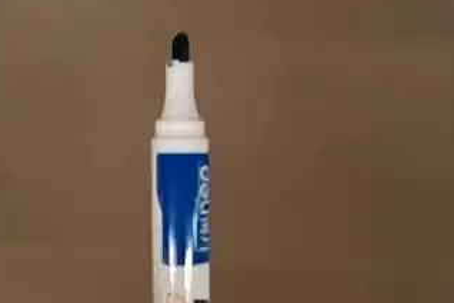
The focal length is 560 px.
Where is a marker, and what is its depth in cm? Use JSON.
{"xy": [180, 206], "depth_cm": 13.2}
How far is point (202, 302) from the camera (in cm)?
13.6
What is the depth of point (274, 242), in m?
0.302
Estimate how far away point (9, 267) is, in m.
0.314
